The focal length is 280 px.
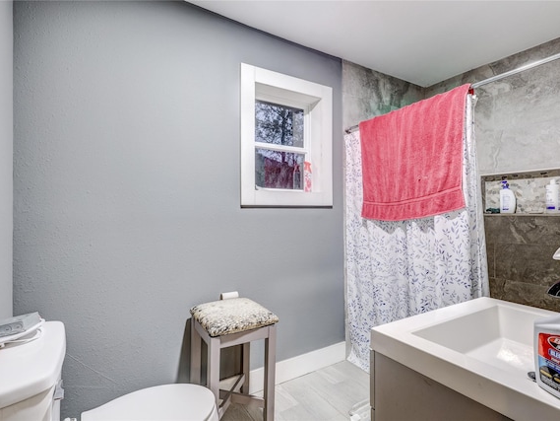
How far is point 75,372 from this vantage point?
1288 mm

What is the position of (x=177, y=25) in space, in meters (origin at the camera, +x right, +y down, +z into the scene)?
(-0.57, -1.03, 1.55)

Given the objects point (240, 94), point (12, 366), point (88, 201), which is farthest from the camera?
point (240, 94)

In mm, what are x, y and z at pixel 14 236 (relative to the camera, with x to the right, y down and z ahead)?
(-1138, 109, 1177)

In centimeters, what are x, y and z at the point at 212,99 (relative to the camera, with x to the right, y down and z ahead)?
(-40, -66, 165)

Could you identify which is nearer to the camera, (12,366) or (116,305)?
(12,366)

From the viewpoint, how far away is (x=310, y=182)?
2.10 metres

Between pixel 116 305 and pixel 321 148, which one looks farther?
pixel 321 148

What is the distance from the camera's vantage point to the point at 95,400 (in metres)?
1.33

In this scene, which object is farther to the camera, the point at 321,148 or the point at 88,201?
the point at 321,148

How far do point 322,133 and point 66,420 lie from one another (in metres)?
2.10

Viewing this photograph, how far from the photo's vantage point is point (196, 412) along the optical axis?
113cm

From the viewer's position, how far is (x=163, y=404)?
118cm

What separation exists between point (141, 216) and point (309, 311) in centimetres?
130

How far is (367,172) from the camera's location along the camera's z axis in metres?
2.02

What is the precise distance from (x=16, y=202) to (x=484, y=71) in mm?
3112

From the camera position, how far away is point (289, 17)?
5.53 ft

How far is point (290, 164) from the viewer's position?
6.90 feet

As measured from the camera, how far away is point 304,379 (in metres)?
1.93

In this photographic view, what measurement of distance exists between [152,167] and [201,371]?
46.7 inches

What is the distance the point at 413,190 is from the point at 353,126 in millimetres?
728

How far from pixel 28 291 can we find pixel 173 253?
623 millimetres

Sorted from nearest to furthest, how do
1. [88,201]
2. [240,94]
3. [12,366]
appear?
[12,366], [88,201], [240,94]
